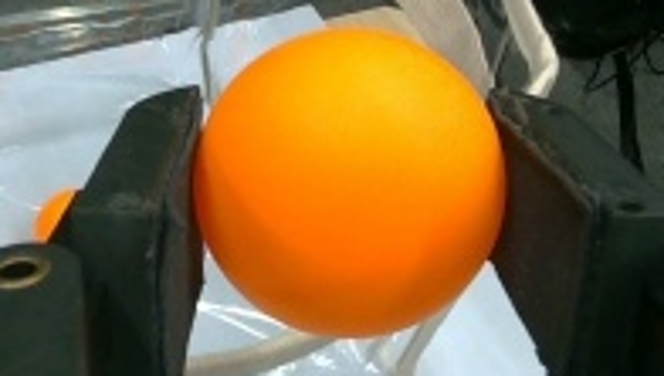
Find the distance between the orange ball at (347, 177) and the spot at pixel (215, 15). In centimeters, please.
33.3cm
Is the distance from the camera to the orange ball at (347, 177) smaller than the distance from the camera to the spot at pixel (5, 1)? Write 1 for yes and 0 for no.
1
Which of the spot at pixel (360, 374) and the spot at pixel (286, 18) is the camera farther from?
the spot at pixel (286, 18)
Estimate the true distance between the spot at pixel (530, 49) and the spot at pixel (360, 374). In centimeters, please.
20.3cm
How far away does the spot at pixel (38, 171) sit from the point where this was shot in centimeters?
39.4cm
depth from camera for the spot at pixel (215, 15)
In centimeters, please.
38.6cm
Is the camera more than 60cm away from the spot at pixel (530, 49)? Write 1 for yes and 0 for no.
0
